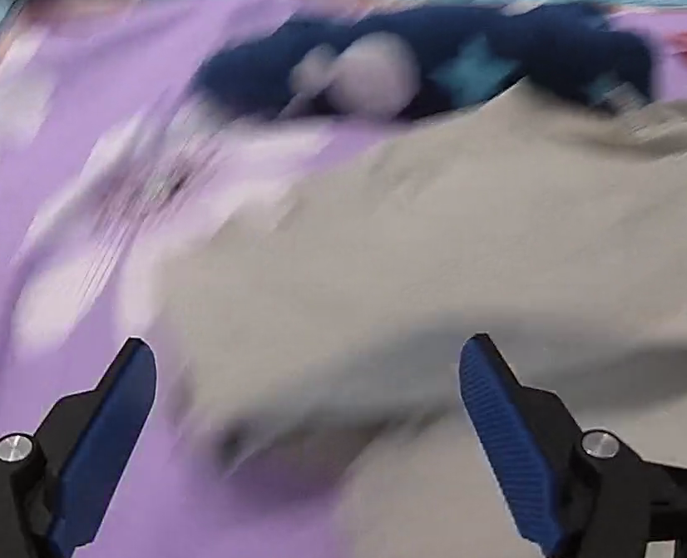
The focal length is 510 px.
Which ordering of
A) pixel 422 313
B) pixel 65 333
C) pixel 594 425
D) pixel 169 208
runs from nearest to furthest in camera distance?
pixel 594 425 < pixel 422 313 < pixel 65 333 < pixel 169 208

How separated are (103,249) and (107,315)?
0.200ft

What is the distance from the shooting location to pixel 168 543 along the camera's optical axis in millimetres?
177

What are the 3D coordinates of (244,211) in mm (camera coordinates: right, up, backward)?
(-58, 39, -297)

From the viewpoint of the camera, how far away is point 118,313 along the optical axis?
0.27 meters

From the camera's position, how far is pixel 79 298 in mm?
281

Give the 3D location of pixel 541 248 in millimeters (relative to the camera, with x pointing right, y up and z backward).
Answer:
(102, 14, -251)

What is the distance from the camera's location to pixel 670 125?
298 millimetres

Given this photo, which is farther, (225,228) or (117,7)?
(117,7)

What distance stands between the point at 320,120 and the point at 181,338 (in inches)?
9.33

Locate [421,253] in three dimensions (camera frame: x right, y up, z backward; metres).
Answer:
(0.038, 0.012, -0.252)

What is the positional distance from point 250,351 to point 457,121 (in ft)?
0.71

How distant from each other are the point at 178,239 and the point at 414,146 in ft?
0.51

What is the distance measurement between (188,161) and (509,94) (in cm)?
23.9

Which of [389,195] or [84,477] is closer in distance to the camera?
[84,477]

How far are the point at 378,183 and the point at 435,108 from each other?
11.5 centimetres

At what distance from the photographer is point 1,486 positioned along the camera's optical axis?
0.200 ft

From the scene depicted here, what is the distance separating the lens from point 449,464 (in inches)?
7.12

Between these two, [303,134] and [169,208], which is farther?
[303,134]

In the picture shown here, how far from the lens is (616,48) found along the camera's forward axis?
0.981 feet

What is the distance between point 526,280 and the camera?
0.24m

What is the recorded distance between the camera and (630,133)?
0.976 ft

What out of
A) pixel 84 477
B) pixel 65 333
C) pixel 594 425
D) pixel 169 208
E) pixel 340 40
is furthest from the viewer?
pixel 340 40
